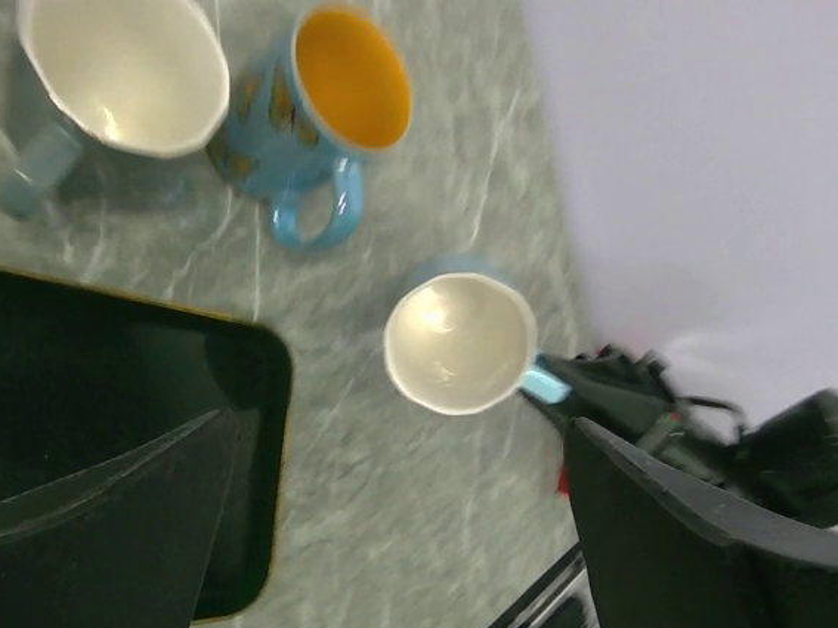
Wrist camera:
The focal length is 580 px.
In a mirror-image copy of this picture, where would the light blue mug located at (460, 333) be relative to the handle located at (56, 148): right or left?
left
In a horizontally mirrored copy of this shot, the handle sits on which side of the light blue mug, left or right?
right
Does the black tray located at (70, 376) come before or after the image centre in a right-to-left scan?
after
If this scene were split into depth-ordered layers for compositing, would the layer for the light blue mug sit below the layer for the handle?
yes
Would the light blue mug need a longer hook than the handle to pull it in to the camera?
yes
